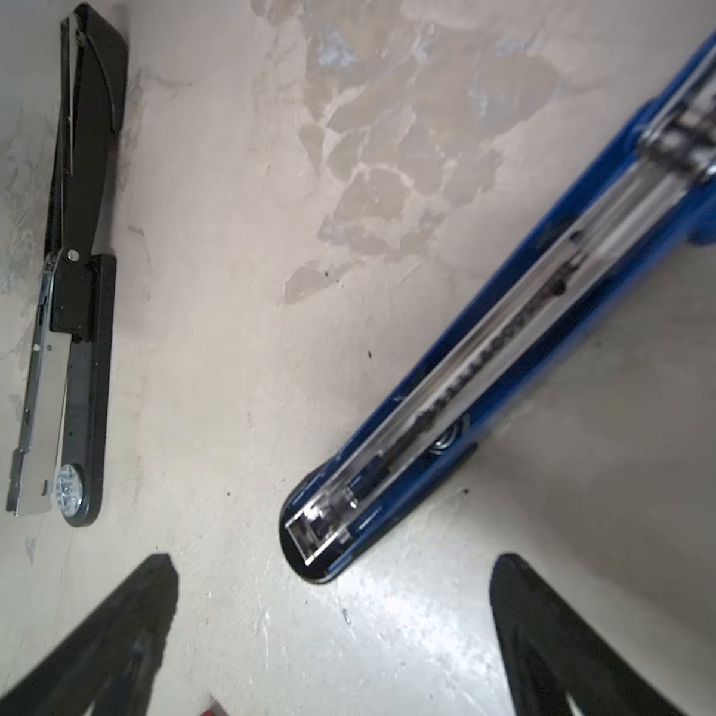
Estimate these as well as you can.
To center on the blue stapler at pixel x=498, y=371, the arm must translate right.
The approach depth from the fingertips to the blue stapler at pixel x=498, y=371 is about 28 millimeters.
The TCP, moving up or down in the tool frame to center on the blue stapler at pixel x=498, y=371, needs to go 38 millimeters up.
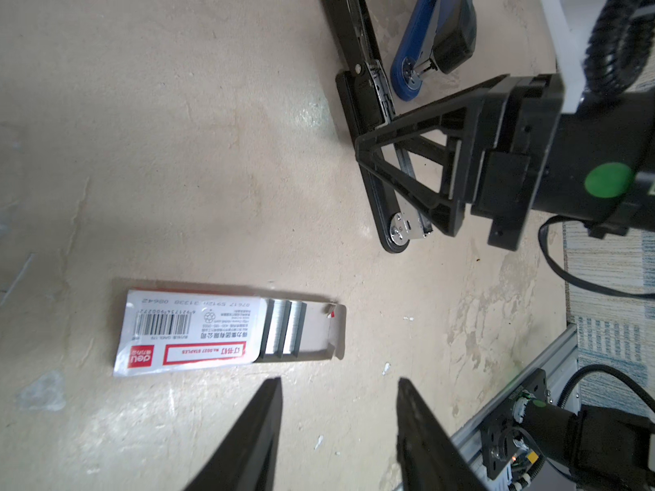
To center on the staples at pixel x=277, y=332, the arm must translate left.
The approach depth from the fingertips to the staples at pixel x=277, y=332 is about 79 millimeters.
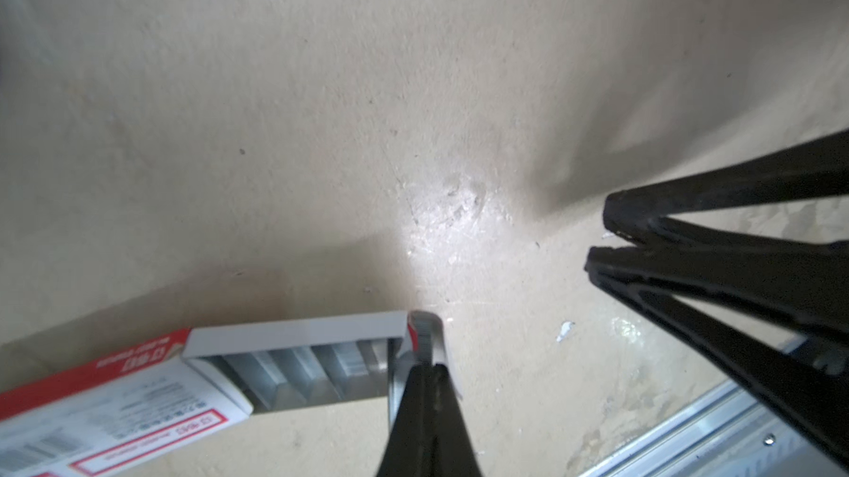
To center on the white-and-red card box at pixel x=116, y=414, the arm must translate left.
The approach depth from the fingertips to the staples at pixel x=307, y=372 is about 7 millimeters.
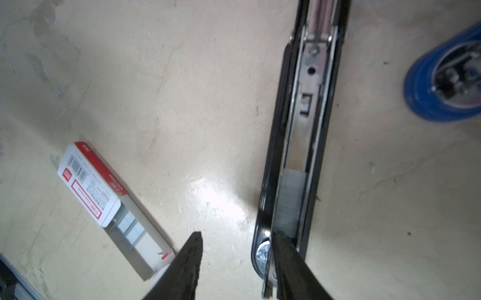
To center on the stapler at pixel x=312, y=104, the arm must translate right.
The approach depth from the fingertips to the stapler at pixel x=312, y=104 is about 22 millimeters.
